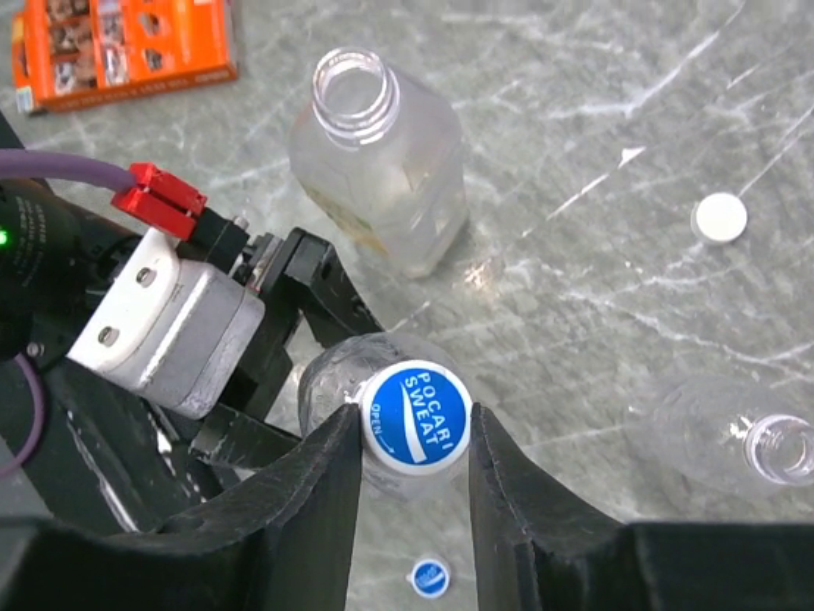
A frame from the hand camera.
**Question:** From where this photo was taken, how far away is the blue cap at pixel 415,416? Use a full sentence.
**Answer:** The blue cap at pixel 415,416 appears at a camera distance of 13.8 centimetres.

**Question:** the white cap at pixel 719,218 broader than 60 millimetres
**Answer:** No.

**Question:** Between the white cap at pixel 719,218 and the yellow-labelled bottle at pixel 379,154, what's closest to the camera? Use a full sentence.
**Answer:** Of the yellow-labelled bottle at pixel 379,154 and the white cap at pixel 719,218, the one nearer the lens is the yellow-labelled bottle.

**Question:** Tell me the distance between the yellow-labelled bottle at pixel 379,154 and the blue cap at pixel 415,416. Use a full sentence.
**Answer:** In the real scene, the yellow-labelled bottle at pixel 379,154 and the blue cap at pixel 415,416 are separated by 18.5 centimetres, point to point.

